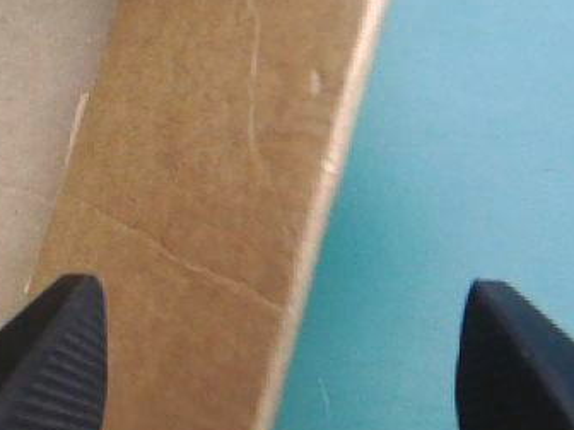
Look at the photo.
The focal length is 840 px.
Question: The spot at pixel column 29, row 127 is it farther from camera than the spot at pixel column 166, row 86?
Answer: Yes.

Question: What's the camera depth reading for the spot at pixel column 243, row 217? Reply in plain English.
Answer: The depth is 16.9 centimetres.

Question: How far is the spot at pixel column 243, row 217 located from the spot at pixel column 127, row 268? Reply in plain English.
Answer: They're about 4.8 centimetres apart.

